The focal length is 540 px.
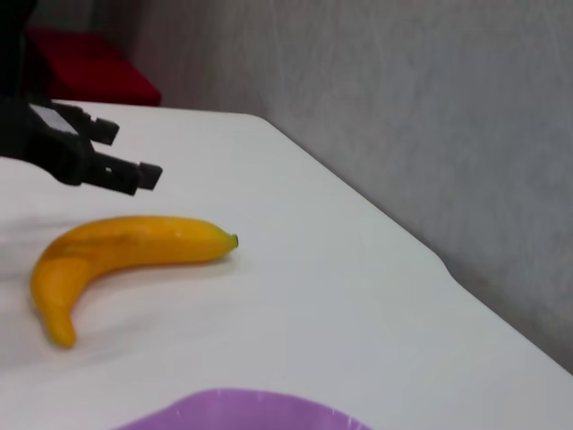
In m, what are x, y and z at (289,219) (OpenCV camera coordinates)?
(-0.003, 0.003, 0.625)

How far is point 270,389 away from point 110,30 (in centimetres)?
111.6

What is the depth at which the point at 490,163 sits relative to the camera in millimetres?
603

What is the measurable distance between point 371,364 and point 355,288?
0.104 m

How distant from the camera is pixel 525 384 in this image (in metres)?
0.499

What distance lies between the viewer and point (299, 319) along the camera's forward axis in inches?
18.50

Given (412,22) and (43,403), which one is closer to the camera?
(43,403)

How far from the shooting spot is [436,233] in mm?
664

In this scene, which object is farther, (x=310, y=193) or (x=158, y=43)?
(x=158, y=43)

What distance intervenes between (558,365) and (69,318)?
0.453m

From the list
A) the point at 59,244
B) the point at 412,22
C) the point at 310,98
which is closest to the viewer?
the point at 59,244

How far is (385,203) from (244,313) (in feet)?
1.080

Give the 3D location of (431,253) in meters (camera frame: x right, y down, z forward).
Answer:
(0.169, 0.046, 0.665)

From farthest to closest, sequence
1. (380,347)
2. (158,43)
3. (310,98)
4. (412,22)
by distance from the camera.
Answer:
(158,43)
(310,98)
(412,22)
(380,347)

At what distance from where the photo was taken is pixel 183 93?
1056 mm

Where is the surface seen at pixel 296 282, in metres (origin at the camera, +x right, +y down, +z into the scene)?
(0.004, 0.063, 0.517)

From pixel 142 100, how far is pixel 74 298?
0.805 meters

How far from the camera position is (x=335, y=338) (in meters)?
0.465

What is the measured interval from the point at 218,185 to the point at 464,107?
0.967ft

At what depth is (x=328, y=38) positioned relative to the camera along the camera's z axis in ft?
2.498

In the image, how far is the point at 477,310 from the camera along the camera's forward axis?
0.584 meters

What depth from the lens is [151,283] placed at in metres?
0.445

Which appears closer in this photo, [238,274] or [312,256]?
[238,274]
